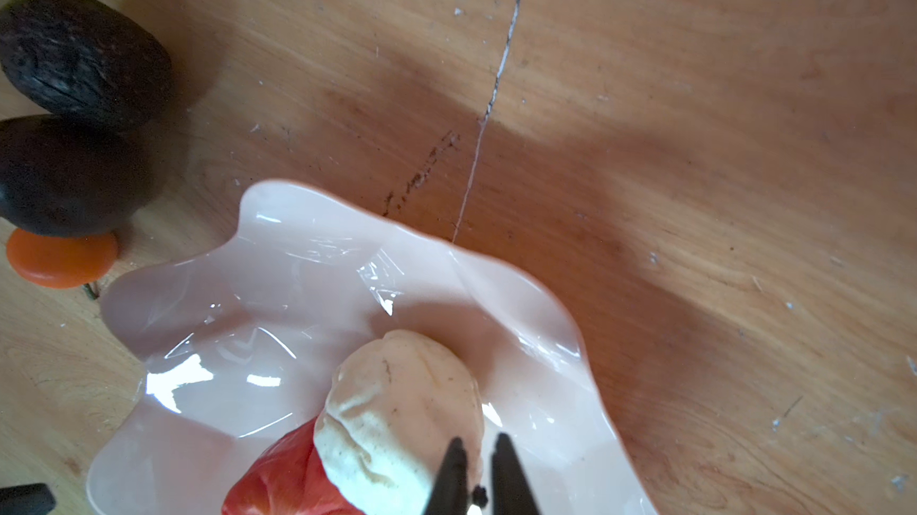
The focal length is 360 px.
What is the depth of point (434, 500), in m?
0.07
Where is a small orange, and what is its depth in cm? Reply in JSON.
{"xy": [59, 263], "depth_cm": 20.5}
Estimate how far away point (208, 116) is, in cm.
20.5
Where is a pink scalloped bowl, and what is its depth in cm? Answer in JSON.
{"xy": [242, 322], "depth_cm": 18.2}
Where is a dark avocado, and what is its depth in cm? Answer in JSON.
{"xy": [87, 64], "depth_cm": 15.8}
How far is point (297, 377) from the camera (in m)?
0.20
